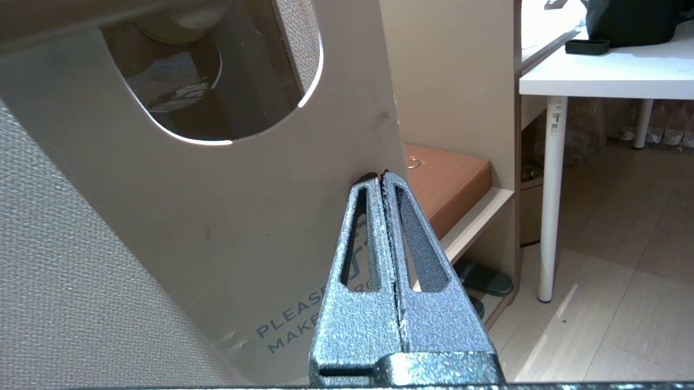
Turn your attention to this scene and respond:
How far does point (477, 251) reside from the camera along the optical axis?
3.693 feet

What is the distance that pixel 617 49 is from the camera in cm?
75.5

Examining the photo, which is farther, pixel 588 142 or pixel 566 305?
pixel 588 142

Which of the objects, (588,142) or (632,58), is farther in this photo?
(588,142)

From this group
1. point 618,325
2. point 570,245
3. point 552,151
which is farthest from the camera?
point 570,245

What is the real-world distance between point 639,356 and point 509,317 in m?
0.32

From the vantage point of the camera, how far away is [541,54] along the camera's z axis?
795 millimetres

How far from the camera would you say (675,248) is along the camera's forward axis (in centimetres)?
114.1

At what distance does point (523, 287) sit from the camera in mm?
1162

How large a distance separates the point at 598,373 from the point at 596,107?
42.72 inches

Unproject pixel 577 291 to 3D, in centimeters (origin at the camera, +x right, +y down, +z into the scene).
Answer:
(71.9, 28.2, 110.0)

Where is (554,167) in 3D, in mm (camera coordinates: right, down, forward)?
(485, -82, 825)

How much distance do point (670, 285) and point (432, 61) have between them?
0.98m

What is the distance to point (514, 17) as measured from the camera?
66.7 centimetres

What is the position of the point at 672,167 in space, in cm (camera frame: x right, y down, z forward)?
(134.3, -14.7, 144.7)

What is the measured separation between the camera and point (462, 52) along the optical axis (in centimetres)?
77.7

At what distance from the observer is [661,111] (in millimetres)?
1495

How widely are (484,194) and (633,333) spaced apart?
571mm

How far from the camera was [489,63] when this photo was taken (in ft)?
2.46

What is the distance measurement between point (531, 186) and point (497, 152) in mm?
386

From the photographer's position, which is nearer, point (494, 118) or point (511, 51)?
point (511, 51)

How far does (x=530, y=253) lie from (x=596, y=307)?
0.881 ft

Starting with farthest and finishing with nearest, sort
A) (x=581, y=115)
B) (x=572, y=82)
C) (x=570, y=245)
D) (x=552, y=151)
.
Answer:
(x=581, y=115), (x=570, y=245), (x=552, y=151), (x=572, y=82)
